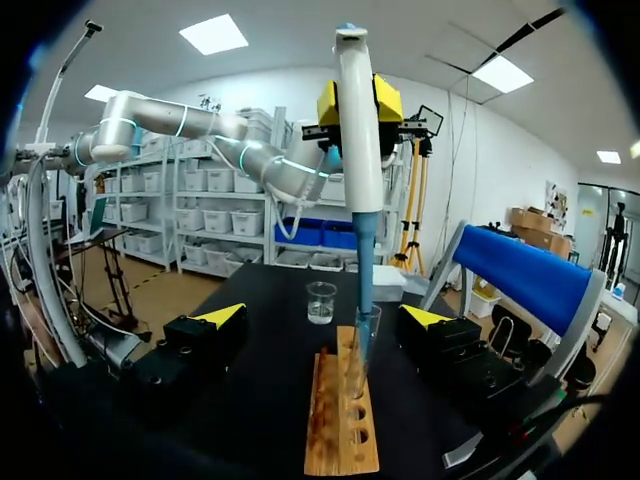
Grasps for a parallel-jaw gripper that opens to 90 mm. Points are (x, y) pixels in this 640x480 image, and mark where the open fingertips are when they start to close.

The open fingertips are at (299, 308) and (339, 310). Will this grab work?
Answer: No

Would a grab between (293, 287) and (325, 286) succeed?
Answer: No

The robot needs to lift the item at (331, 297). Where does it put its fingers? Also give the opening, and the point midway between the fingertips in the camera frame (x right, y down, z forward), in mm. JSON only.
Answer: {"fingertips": [[302, 298], [339, 301]], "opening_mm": 85, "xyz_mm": [-8, 150, 462]}

